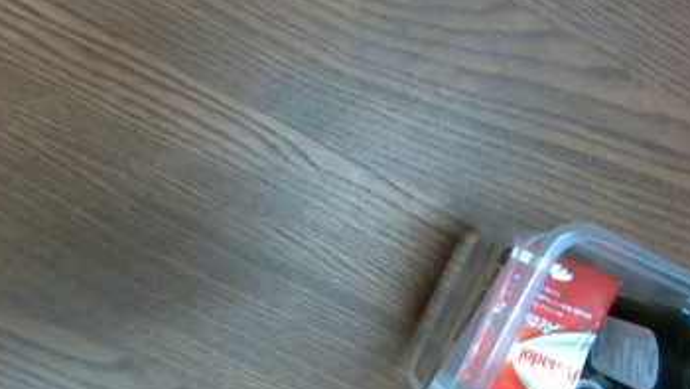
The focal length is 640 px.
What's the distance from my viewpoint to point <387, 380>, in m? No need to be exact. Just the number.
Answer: 0.39
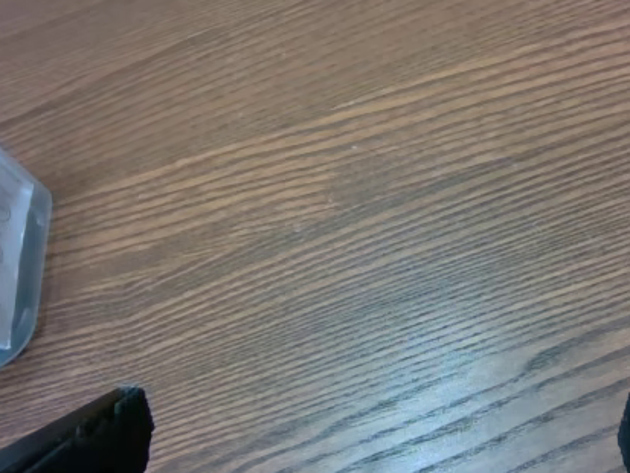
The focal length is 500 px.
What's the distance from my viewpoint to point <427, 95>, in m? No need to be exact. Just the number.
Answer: 0.26
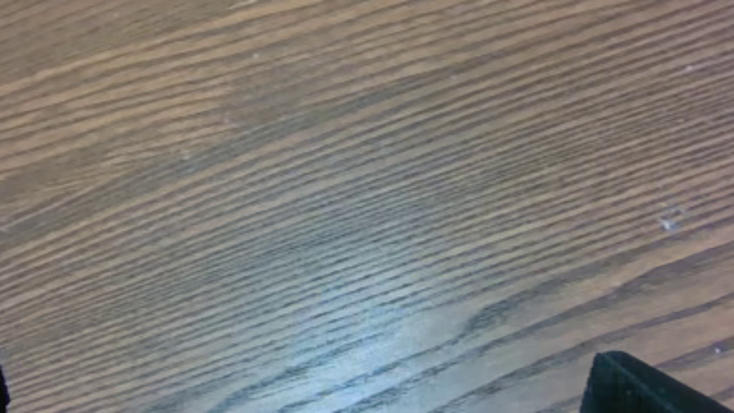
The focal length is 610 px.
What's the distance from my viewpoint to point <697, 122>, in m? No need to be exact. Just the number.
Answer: 0.22
